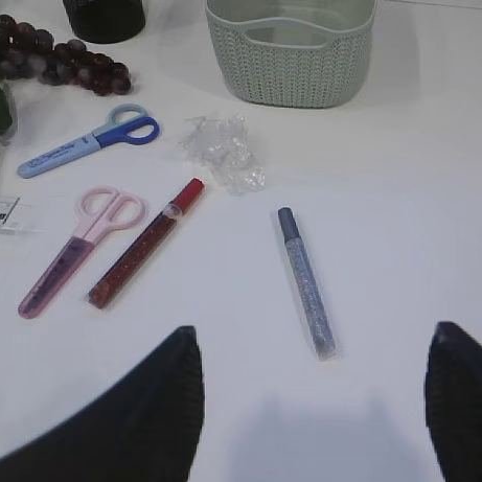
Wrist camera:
Determine the axial distance between the fingertips and the silver glue.

around 22.7 cm

